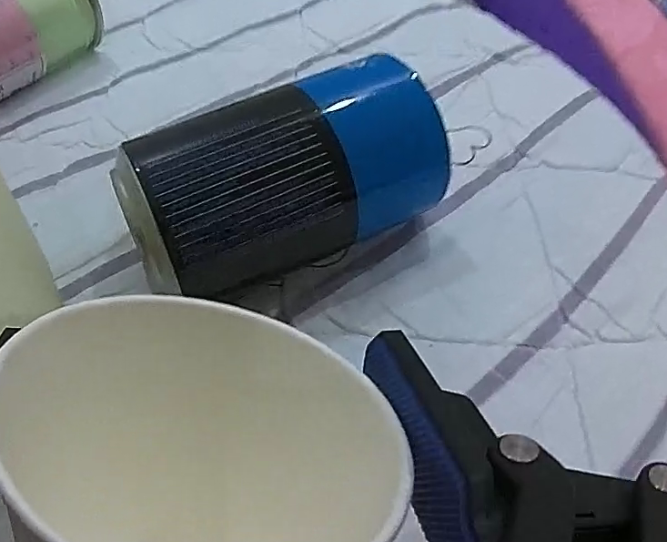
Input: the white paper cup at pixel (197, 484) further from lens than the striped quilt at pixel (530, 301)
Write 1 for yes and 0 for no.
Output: 0
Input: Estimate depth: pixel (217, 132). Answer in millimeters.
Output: 172 millimeters
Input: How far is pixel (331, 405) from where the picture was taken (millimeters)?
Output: 107 millimeters
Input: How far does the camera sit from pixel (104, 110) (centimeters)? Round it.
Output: 28 centimeters
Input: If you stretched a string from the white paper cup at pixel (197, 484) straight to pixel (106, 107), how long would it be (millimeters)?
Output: 232 millimeters
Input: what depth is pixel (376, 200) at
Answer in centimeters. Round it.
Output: 19 centimeters
